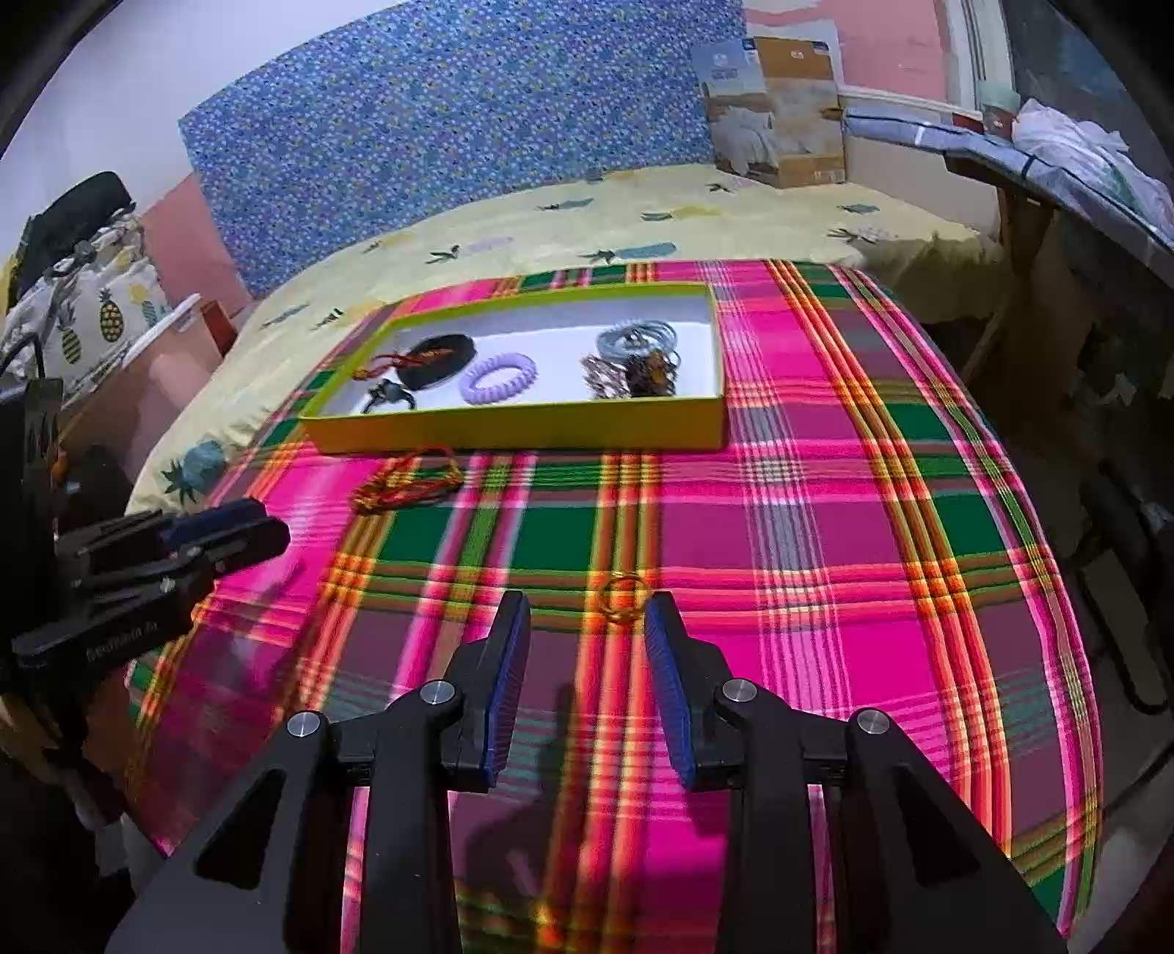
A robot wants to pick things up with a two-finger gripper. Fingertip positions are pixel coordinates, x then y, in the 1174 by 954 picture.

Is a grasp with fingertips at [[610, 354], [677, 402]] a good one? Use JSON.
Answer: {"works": true}

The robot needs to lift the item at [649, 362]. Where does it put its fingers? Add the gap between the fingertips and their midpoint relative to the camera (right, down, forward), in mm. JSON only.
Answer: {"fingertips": [[647, 348], [654, 405]], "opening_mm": 60, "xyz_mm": [39, -69, 257]}

